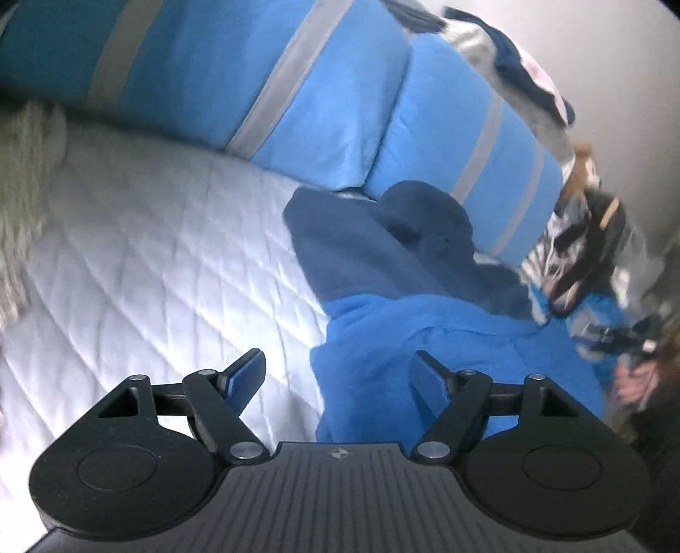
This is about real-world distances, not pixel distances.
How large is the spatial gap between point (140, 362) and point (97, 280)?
0.073 meters

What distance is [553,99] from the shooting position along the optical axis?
562mm

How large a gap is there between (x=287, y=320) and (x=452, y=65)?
0.493 metres

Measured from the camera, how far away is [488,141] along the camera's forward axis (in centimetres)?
51.2

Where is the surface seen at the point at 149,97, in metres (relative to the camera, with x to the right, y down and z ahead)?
(-0.209, -0.193, 0.255)

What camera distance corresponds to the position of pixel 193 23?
0.733 ft

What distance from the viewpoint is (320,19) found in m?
0.292

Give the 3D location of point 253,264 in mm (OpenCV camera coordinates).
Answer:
(-82, -9, 287)

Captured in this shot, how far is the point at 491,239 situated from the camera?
657 millimetres

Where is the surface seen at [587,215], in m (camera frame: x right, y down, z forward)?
(0.809, -0.194, 0.781)

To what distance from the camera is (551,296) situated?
2.342 feet

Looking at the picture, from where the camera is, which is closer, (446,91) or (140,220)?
(140,220)

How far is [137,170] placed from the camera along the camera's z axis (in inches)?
10.69

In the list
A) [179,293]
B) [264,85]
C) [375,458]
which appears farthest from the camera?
[264,85]

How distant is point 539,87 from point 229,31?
677 millimetres

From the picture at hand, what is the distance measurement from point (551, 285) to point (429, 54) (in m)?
0.670

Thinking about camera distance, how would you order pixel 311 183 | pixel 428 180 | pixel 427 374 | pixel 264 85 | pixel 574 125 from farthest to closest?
1. pixel 574 125
2. pixel 428 180
3. pixel 311 183
4. pixel 264 85
5. pixel 427 374

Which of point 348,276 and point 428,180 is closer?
point 348,276

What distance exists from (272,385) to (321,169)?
0.988ft

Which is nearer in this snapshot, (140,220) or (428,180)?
(140,220)

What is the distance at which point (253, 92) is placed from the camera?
31.0cm

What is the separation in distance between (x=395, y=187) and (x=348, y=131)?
0.102 m

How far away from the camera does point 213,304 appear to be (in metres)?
0.233
